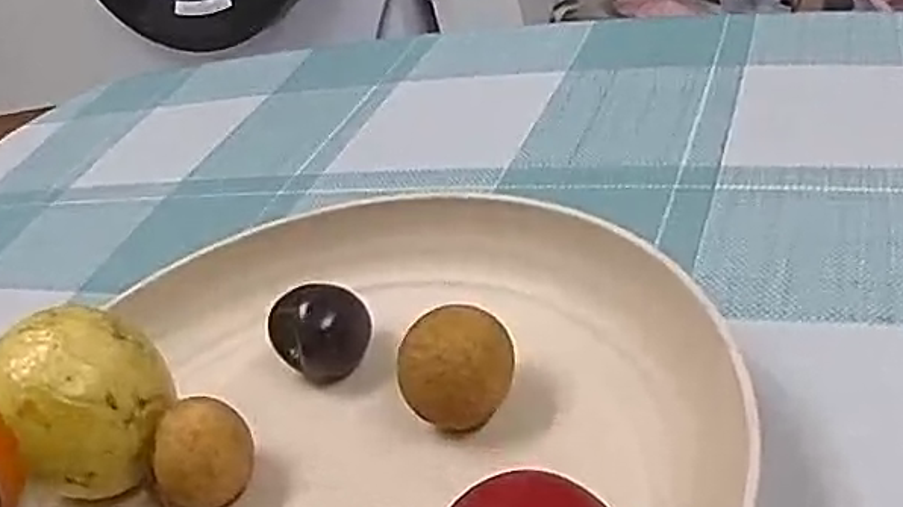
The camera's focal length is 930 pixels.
Is the strip of image to the left of the cream plate at pixel (628, 398) narrower than the strip to its right?
Answer: no
If the goal is to get the dark round fruit at pixel (315, 323) nearer the photo's vertical midline, should I tap its right or left side?
Answer: left
